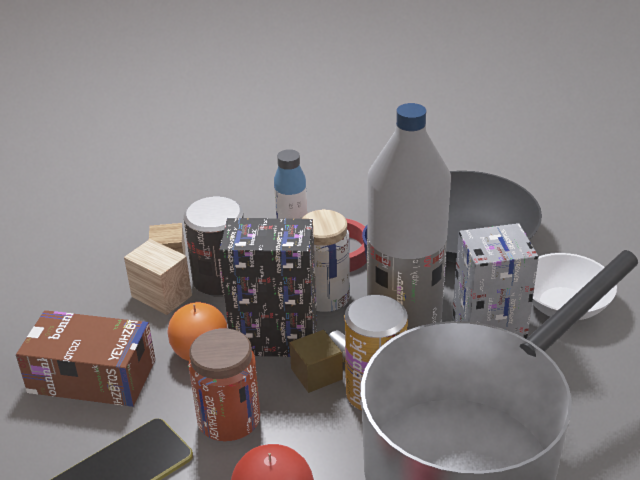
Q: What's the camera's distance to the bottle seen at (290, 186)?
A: About 125 cm from the camera.
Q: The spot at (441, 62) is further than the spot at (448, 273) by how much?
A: Around 49 cm, I think.
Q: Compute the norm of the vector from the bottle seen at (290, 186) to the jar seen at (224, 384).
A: Around 37 cm, point to point.
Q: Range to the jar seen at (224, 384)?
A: I'd say 95 cm.
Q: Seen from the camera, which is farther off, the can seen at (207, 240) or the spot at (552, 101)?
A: That would be the spot at (552, 101).
